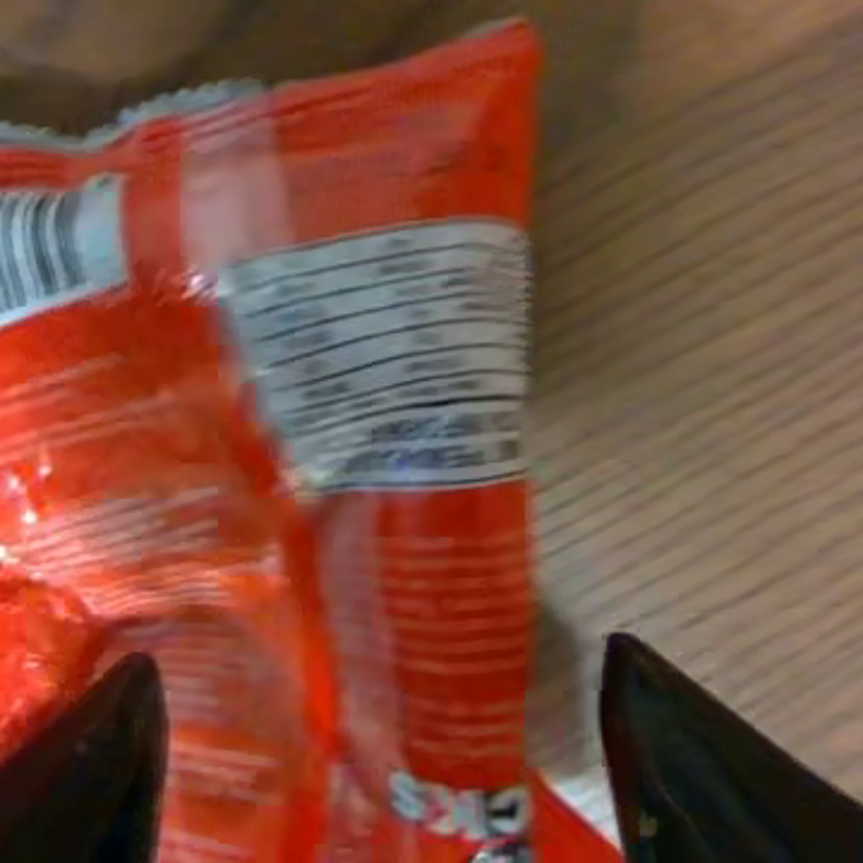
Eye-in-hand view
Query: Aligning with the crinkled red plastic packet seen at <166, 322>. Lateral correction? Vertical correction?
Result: left by 23 millimeters, up by 44 millimeters
